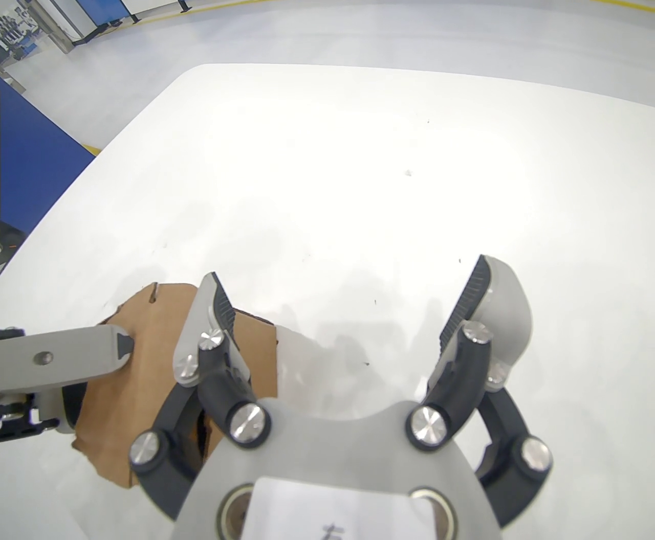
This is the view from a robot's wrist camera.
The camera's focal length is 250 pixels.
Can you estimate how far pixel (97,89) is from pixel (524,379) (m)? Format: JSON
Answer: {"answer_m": 4.162}
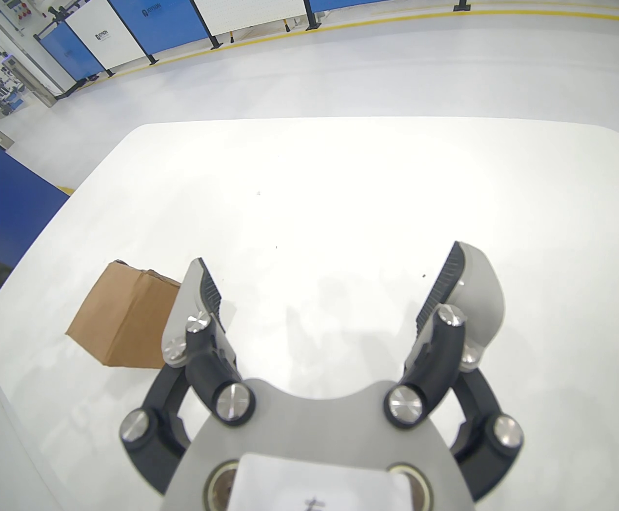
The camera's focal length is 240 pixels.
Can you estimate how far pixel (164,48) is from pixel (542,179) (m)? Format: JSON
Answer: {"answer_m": 4.889}
